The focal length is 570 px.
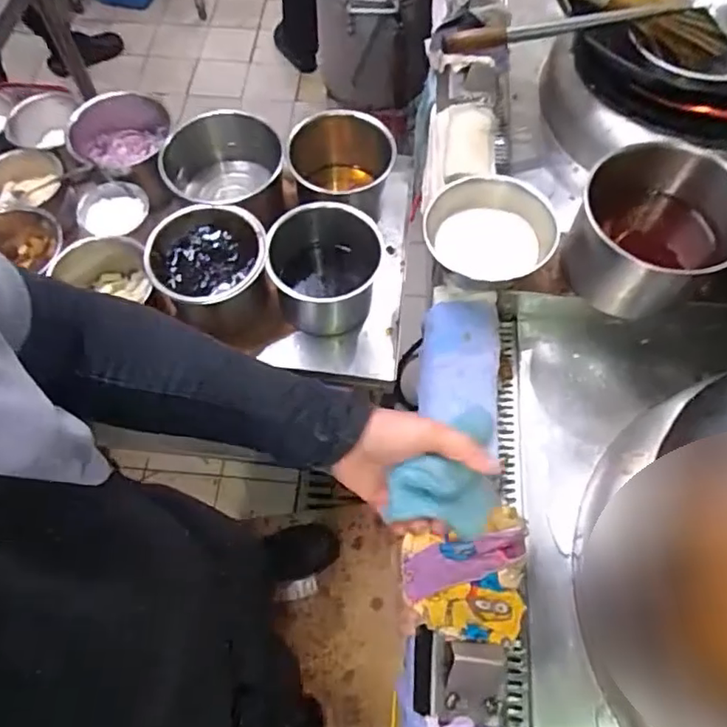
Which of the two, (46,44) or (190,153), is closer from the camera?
(190,153)

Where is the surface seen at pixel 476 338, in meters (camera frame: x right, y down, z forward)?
(0.149, -0.033, 0.763)

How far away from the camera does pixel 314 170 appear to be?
3.143ft

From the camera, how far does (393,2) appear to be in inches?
52.65

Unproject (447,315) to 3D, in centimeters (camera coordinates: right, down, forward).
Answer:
(11.3, -6.5, 77.8)

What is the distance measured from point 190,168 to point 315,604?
1.017 m

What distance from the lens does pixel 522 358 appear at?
814 millimetres

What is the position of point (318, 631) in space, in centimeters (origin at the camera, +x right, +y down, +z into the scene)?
(-10.7, 63.0, 133.2)

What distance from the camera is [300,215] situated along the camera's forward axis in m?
0.799

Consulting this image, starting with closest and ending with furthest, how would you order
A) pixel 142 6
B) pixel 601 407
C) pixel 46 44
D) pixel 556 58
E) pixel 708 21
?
pixel 601 407
pixel 708 21
pixel 556 58
pixel 46 44
pixel 142 6

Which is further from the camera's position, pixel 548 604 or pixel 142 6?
pixel 142 6

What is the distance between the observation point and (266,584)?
1395mm

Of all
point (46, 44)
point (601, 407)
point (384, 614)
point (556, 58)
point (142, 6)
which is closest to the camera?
point (601, 407)

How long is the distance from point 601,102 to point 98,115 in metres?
0.825

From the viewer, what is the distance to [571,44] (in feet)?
3.175

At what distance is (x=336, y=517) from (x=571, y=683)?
851 mm

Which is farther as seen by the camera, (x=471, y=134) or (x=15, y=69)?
(x=15, y=69)

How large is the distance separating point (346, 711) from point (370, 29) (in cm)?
160.6

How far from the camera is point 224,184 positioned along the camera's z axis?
89.9 centimetres

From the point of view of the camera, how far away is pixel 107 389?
0.422 meters

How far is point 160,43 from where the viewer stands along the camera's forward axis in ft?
7.730

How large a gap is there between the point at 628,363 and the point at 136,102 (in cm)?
83.6

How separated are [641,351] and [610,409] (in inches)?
4.01
